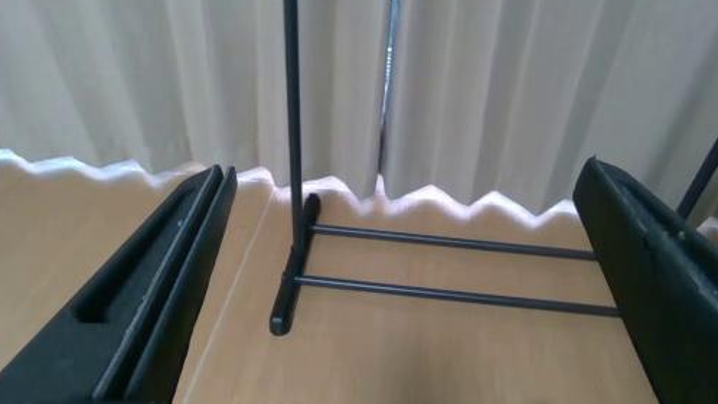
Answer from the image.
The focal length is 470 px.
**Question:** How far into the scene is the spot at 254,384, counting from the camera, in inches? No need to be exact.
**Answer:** about 33 in

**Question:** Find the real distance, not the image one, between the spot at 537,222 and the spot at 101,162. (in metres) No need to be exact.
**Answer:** about 1.17 m

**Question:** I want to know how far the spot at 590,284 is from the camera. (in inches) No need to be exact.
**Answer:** about 41 in

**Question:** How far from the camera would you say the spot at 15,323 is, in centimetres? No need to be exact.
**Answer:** about 95 cm

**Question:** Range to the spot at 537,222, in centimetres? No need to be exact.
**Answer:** about 120 cm

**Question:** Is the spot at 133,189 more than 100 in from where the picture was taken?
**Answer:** no

